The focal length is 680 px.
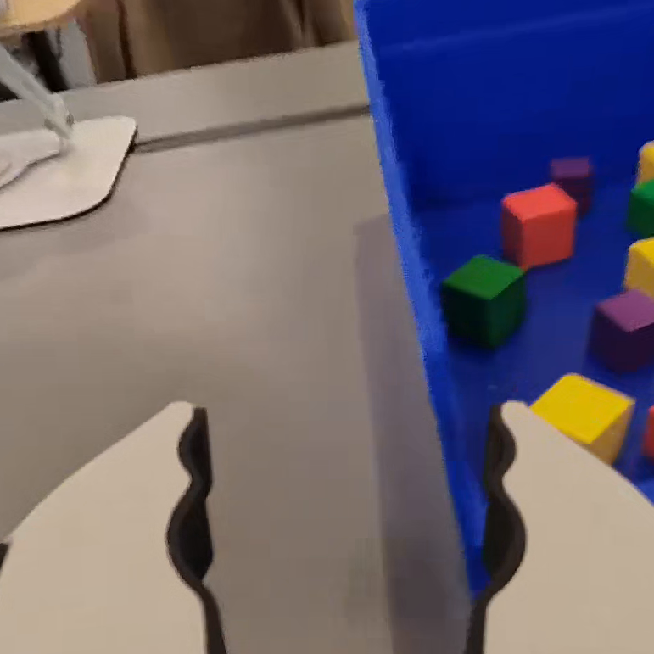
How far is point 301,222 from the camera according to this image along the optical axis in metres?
0.413

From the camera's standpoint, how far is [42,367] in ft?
1.098

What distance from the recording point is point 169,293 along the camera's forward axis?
374 millimetres

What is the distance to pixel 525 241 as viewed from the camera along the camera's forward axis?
1.061 feet

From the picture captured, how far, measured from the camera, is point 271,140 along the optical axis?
521 millimetres

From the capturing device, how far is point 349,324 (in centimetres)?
32.4
